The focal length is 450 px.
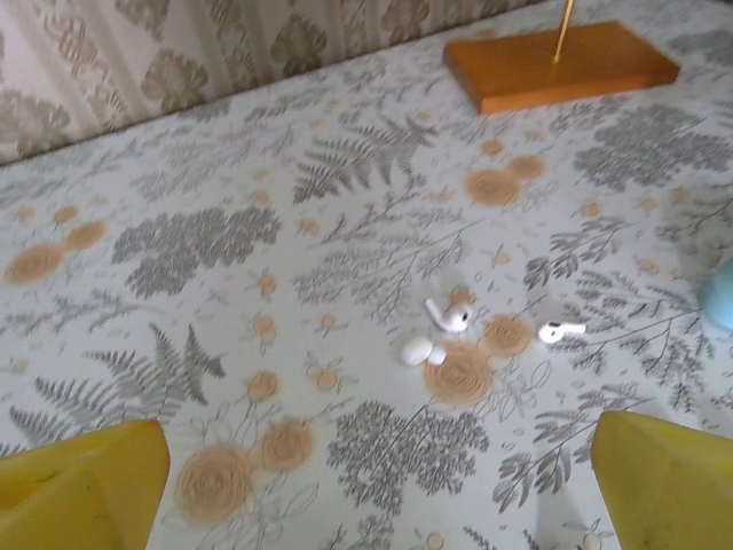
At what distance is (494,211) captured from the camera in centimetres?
35.2

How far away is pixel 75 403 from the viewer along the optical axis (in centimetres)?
26.6

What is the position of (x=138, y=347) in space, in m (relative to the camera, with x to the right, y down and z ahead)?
(-0.151, 0.047, 0.289)

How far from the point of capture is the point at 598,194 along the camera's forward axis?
0.358 metres

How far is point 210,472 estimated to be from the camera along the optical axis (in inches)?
9.33

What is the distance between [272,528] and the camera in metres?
0.219

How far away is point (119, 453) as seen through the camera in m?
0.076

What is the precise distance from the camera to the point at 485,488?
0.738 ft

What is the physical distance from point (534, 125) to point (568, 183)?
87 mm

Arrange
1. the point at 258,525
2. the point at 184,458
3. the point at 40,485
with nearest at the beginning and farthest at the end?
1. the point at 40,485
2. the point at 258,525
3. the point at 184,458

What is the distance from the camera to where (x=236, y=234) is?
0.350 m

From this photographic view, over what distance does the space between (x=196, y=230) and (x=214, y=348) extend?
0.115 metres

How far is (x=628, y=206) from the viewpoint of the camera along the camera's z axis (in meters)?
0.347

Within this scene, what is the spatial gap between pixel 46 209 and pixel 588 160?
0.472 meters

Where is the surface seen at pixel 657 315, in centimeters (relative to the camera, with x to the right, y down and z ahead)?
(18.4, 2.6, 28.3)

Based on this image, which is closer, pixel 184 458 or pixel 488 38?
pixel 184 458

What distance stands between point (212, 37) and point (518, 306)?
40.5 cm

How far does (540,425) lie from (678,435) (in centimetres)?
18.6

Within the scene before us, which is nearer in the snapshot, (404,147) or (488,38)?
(404,147)

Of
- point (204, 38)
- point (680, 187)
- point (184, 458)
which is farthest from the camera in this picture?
point (204, 38)

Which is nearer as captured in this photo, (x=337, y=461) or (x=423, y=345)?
(x=337, y=461)

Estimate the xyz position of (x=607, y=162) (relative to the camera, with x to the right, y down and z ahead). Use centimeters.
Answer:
(20.5, -9.8, 38.3)

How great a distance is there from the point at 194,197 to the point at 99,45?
0.184 m
